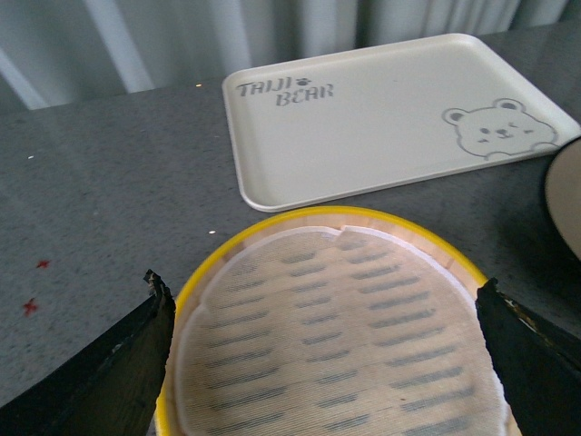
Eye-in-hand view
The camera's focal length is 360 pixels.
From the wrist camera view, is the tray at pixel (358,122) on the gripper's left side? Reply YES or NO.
NO
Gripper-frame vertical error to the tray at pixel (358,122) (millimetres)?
down 50
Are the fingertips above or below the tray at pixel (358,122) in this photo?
below
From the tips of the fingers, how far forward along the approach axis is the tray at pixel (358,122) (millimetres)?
389
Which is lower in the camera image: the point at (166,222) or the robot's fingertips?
the robot's fingertips
